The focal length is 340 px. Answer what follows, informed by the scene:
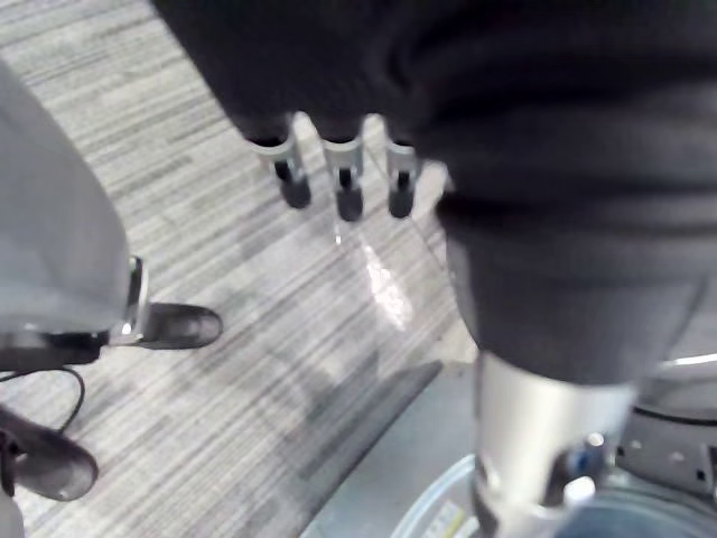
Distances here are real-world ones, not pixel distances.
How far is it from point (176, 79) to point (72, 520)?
64.7cm

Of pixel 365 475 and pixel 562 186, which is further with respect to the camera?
pixel 365 475

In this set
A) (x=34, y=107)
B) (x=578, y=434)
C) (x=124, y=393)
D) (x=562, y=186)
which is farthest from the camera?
(x=124, y=393)

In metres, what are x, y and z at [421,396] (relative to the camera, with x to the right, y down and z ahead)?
(0.102, 0.226, 0.649)

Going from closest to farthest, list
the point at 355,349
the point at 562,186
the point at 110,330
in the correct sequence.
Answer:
the point at 562,186 < the point at 110,330 < the point at 355,349

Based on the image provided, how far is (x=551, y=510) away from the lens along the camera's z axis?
101 millimetres

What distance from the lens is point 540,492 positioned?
98mm

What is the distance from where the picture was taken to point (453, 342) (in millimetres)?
743

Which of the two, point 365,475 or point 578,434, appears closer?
point 578,434

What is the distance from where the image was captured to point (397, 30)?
54 millimetres

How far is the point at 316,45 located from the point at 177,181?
0.55 m

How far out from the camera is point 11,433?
389 mm

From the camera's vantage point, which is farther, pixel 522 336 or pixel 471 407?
pixel 471 407

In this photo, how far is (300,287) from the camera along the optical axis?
595 millimetres

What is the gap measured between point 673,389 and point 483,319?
0.34 meters

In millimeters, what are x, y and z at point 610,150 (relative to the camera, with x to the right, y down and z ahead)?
(32, -17, 45)

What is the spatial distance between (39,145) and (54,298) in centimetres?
8.1

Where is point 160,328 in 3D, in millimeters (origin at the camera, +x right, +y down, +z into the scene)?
(-282, 67, 455)

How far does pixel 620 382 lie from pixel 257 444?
1.928ft

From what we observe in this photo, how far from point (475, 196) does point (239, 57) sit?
59 millimetres

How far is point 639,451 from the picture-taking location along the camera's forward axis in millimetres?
328

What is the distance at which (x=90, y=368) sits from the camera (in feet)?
1.50

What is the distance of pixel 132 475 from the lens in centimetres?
46.9
